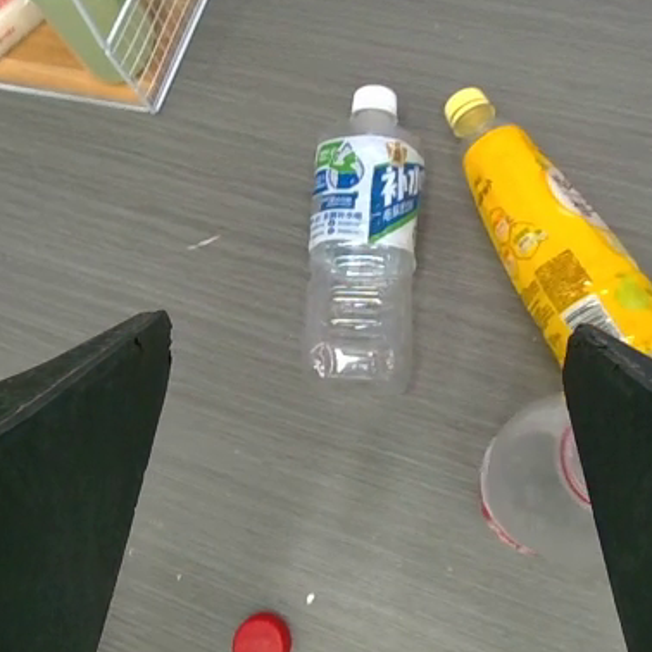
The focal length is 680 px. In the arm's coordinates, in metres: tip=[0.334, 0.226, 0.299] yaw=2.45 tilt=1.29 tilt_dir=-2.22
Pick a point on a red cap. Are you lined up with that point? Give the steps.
Red cap: pixel (263, 637)
Going straight down, the gripper lands at: (433, 470)
Offset right in the picture ≈ -0.095 m
Offset up in the picture ≈ -0.089 m
Picture right, in the arm's axes = (cos(yaw), sin(yaw)) = (cos(2.45), sin(2.45)) = (-0.770, 0.638)
Picture up, in the arm's axes = (-sin(yaw), cos(yaw)) = (-0.638, -0.770)
Move = offset right × picture right + offset up × picture up = -0.095 × (-0.770, 0.638) + (-0.089) × (-0.638, -0.770) = (0.130, 0.008) m
Target = tip + move = (0.334, 0.226) + (0.130, 0.008) = (0.464, 0.234) m
Distance to move = √(0.130² + 0.008²) = 0.130 m
Lined up (within 0.02 m)? 0.130 ≥ 0.02, so no
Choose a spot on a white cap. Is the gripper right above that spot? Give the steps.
White cap: pixel (375, 97)
Going straight down, the gripper lands at: (433, 470)
Offset right in the picture ≈ -0.029 m
Offset up in the picture ≈ 0.228 m
Picture right, in the arm's axes = (cos(yaw), sin(yaw)) = (cos(2.45), sin(2.45)) = (-0.770, 0.638)
Picture up, in the arm's axes = (-sin(yaw), cos(yaw)) = (-0.638, -0.770)
Move = offset right × picture right + offset up × picture up = -0.029 × (-0.770, 0.638) + 0.228 × (-0.638, -0.770) = (-0.123, -0.194) m
Target = tip + move = (0.334, 0.226) + (-0.123, -0.194) = (0.211, 0.032) m
Distance to move = √((-0.123)² + (-0.194)²) = 0.230 m
Lined up (within 0.02 m)? 0.230 ≥ 0.02, so no
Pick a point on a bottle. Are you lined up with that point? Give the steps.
Bottle: pixel (369, 168)
Going straight down, the gripper lands at: (433, 470)
Offset right in the picture ≈ -0.030 m
Offset up in the picture ≈ 0.166 m
Picture right, in the arm's axes = (cos(yaw), sin(yaw)) = (cos(2.45), sin(2.45)) = (-0.770, 0.638)
Picture up, in the arm's axes = (-sin(yaw), cos(yaw)) = (-0.638, -0.770)
Move = offset right × picture right + offset up × picture up = -0.030 × (-0.770, 0.638) + 0.166 × (-0.638, -0.770) = (-0.083, -0.147) m
Target = tip + move = (0.334, 0.226) + (-0.083, -0.147) = (0.251, 0.079) m
Distance to move = √((-0.083)² + (-0.147)²) = 0.169 m
Lined up (within 0.02 m)? 0.169 ≥ 0.02, so no
